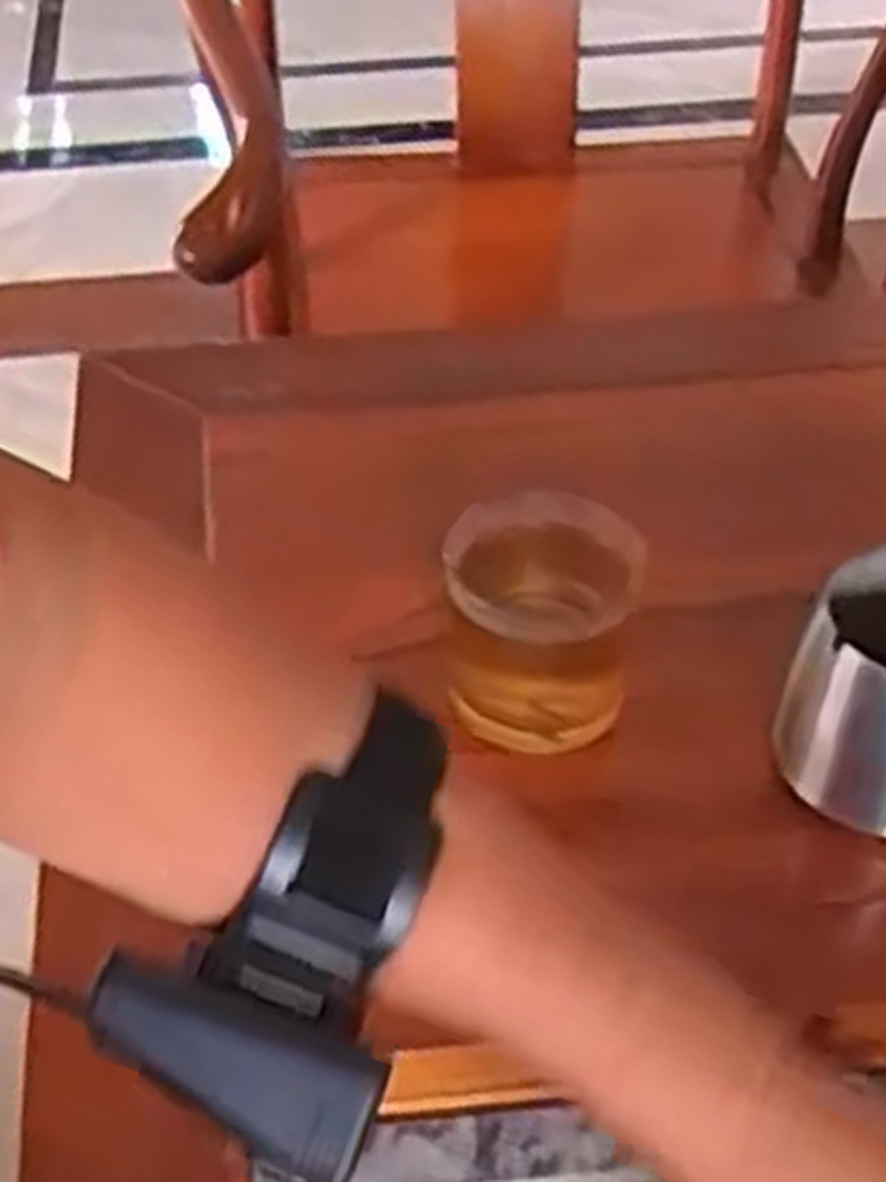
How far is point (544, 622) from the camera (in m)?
0.609
